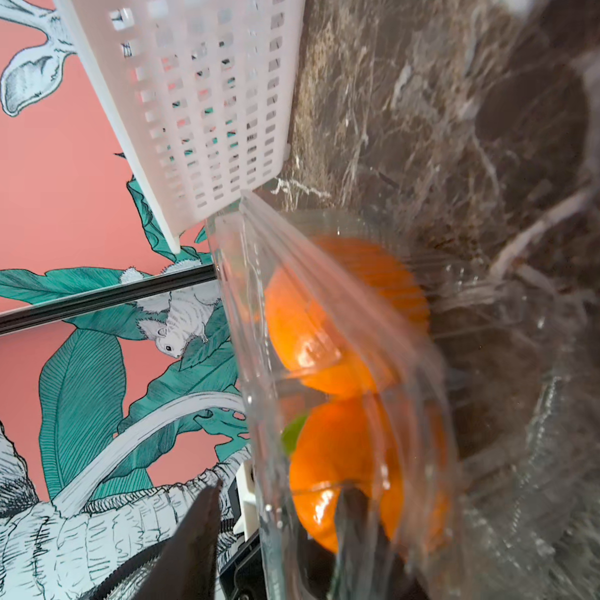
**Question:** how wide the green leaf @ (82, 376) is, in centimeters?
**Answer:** 17.8 centimeters

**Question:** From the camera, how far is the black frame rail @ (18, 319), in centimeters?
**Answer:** 80.2 centimeters

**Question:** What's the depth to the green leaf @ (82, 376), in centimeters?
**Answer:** 78.3 centimeters

